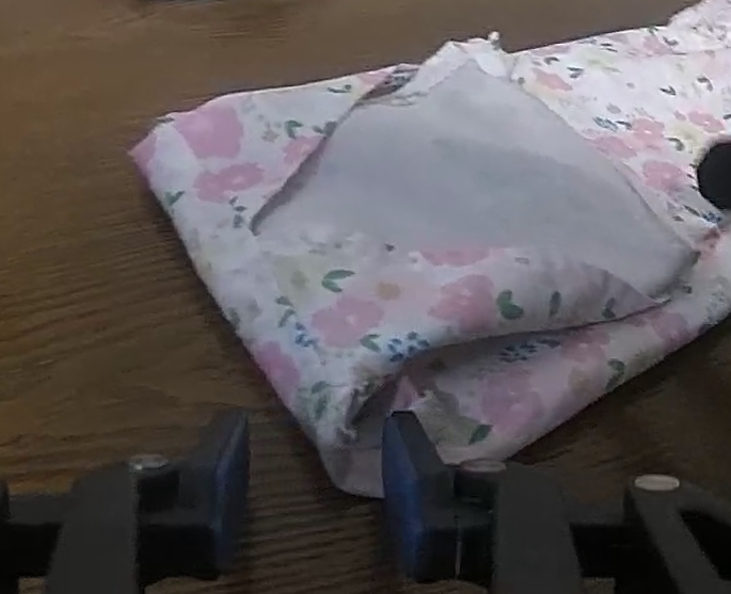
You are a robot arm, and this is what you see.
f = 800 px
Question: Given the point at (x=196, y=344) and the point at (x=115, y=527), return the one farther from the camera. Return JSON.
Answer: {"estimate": "point at (x=196, y=344)"}

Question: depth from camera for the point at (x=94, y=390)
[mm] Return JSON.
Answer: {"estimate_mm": 195}

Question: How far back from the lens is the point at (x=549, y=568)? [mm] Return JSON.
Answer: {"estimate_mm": 78}

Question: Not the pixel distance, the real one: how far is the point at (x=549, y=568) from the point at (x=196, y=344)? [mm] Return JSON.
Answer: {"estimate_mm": 146}

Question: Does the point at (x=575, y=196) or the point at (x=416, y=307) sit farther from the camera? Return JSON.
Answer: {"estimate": "point at (x=575, y=196)"}

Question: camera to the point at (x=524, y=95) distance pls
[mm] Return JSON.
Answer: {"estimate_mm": 265}

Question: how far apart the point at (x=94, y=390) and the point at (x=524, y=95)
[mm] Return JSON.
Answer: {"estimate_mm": 171}

